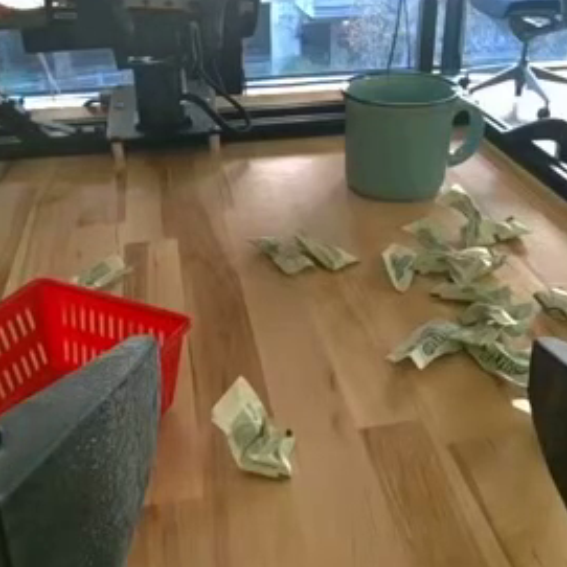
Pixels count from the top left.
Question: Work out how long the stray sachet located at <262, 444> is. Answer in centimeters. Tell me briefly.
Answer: close to 5.4 centimetres

